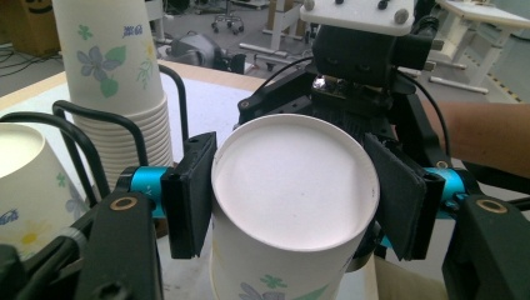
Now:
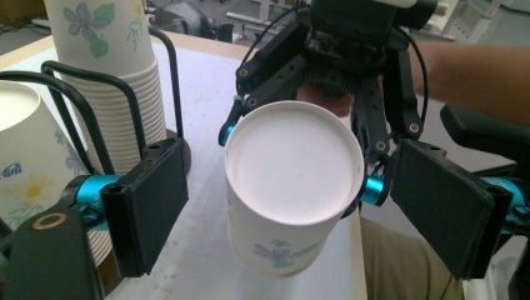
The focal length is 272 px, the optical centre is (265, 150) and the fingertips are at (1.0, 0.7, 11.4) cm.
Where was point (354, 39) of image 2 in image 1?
[357, 79]
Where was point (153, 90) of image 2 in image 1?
[160, 127]
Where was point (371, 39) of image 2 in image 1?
[373, 76]
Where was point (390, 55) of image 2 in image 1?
[397, 98]
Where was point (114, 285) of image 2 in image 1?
out of view
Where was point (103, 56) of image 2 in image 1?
[112, 96]
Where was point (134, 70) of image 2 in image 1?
[142, 108]
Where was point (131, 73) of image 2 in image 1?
[139, 111]
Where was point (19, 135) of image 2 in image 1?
[19, 180]
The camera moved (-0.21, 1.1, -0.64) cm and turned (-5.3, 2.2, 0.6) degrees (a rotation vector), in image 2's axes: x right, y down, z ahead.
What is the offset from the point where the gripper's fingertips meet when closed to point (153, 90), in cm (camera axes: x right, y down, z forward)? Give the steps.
In image 1: (160, 127)
Lens distortion: small
Corrected for the turn = (160, 127) rotated by (5.3, -2.2, -0.6) degrees = (146, 102)
Shift in y = 102 - 90 = 12 px
Pixels from centre = 102 - 150 = -48 px
Depth = (focal length * move down - pixels from centre * move ahead) / shift = (272 * 1.1 - (-48) * (-0.64)) / 12 = (299.2 - 30.72) / 12 = 268.48 / 12 = 22.4 cm
Right of the camera = (x - centre x) * depth / focal length = (153 - 265) * 22.4 / 272 = -9.2 cm
Down from the camera = (y - centre y) * depth / focal length = (90 - 150) * 22.4 / 272 = -4.9 cm
From the fingertips = (right, down, depth) - fingertips = (-9.2, -4.9, 22.4) - (1.0, 0.7, 11.4) = (-10.2, -5.6, 11.0) cm
Would the fingertips close on that exact spot? no
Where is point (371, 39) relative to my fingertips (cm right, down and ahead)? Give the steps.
In image 1: (373, 76)
Lens distortion: small
Corrected for the turn = (373, 76) rotated by (5.3, -2.2, -0.6) degrees = (363, 48)
Shift in y = 48 - 39 = 9 px, too small to triangulate
Depth: about 14.5 cm
Right of the camera = (x - centre x) * depth / focal length = (371 - 265) * 14.5 / 272 = 5.7 cm
Down from the camera = (y - centre y) * depth / focal length = (39 - 150) * 14.5 / 272 = -5.9 cm
From the fingertips = (right, down, depth) - fingertips = (5.7, -5.9, 14.5) - (1.0, 0.7, 11.4) = (4.7, -6.6, 3.1) cm
Would the fingertips close on that exact spot? no
